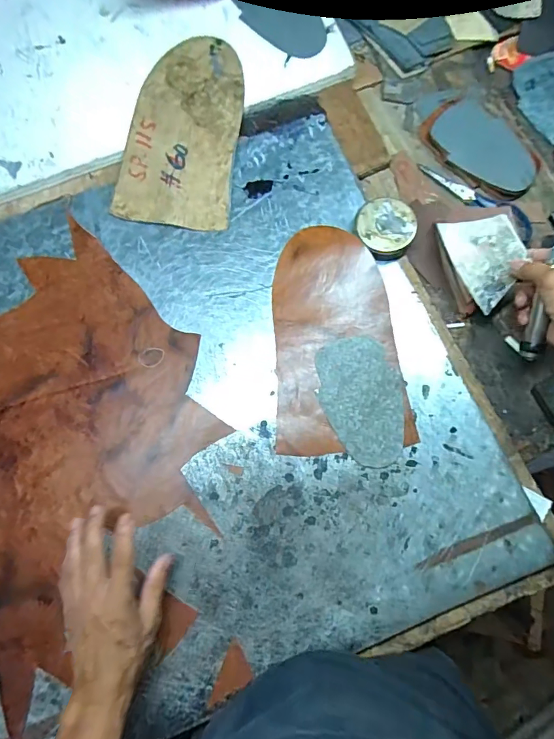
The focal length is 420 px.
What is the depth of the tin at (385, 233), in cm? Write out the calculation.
Edges: (385, 197), (385, 261)
Physical size ≈ 8.2 cm
Size in the image = 261 - 197 = 64 px
Depth = focal length · physical size / size in the image = 420 · 8.2 / 64 = 53.8 cm
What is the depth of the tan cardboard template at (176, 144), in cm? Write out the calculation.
Edges: (199, 36), (171, 226)
Physical size ≈ 25.8 cm
Size in the image = √((199 - 171)² + (226 - 36)²) = 192 px
Depth = focal length · physical size / size in the image = 420 · 25.8 / 192 = 56.4 cm
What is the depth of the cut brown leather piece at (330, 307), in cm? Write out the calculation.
Edges: (329, 225), (333, 454)
Physical size ≈ 27.7 cm
Size in the image = √((333 - 329)² + (454 - 225)²) = 229 px
Depth = focal length · physical size / size in the image = 420 · 27.7 / 229 = 50.8 cm
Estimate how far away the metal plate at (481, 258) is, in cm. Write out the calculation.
Edges: (486, 217), (486, 315)
Physical size ≈ 11.8 cm
Size in the image = 315 - 217 = 98 px
Depth = focal length · physical size / size in the image = 420 · 11.8 / 98 = 50.6 cm
